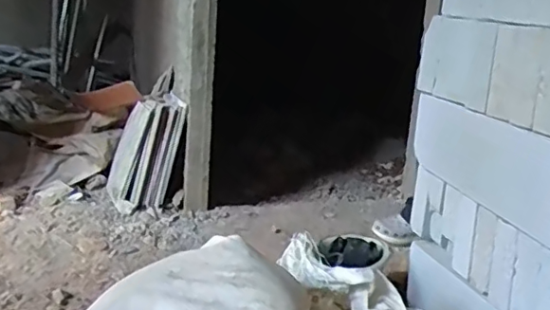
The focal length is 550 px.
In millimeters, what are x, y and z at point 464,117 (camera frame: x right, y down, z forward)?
(440, -88, 1249)

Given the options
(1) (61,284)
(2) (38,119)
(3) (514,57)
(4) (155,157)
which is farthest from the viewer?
(2) (38,119)

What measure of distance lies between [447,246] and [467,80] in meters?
0.446

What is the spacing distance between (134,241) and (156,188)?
9.24 inches

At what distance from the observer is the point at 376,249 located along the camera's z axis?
147.4 centimetres

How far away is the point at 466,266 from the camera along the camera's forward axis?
50.67 inches

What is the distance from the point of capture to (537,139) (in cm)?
103.3

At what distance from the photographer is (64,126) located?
99.05 inches

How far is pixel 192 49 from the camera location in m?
1.941

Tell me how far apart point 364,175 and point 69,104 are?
1465mm

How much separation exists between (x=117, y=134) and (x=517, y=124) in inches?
69.89

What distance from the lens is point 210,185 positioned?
210.4 centimetres

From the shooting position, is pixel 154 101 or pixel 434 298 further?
pixel 154 101

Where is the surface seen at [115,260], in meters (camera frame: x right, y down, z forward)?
(-0.498, 0.328, 1.774)

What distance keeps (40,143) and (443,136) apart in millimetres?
1820

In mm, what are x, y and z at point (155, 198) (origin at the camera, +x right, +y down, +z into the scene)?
(-433, 158, 2048)

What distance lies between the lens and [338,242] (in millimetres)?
1493

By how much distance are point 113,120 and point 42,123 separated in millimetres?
363

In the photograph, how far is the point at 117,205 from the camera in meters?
2.069

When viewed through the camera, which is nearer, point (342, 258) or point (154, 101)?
point (342, 258)

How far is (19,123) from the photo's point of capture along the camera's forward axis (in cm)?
255.6

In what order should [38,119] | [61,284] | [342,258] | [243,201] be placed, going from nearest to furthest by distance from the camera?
[342,258], [61,284], [243,201], [38,119]
